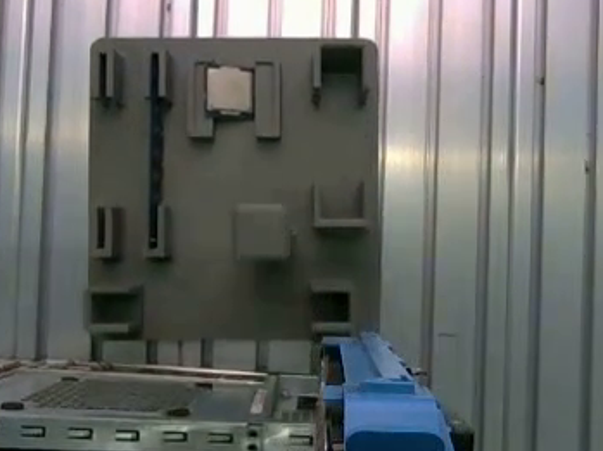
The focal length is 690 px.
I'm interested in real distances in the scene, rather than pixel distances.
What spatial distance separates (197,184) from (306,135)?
0.281 ft

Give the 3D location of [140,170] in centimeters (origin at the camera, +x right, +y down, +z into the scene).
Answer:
(-11.4, -3.9, 49.8)

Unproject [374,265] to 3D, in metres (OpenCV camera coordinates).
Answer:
(0.053, 0.029, 0.497)

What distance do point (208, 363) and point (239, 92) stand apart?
0.196m

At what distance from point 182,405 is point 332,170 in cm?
21.1

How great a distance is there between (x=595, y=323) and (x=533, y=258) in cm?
6.7

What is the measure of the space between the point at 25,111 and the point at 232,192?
165 millimetres

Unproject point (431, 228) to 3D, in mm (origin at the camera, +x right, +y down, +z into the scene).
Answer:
(96, 3, 506)

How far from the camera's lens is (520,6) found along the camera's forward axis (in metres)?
0.516

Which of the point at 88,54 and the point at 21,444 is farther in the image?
the point at 88,54

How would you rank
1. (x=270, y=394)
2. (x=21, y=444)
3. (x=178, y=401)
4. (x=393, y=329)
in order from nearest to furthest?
1. (x=21, y=444)
2. (x=178, y=401)
3. (x=270, y=394)
4. (x=393, y=329)

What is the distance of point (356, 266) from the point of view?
495 millimetres

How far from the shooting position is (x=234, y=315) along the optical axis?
0.492m

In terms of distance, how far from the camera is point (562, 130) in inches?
20.00

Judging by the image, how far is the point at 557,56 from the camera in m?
0.512

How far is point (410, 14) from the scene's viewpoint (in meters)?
0.516

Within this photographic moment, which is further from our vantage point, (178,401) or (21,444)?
(178,401)

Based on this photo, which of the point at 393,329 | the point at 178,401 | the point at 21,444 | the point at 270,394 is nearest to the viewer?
the point at 21,444

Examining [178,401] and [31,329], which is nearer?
[178,401]

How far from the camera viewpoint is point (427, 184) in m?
0.509

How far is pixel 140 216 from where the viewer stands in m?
0.495

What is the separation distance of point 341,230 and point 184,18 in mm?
198

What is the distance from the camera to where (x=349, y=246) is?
0.495 meters
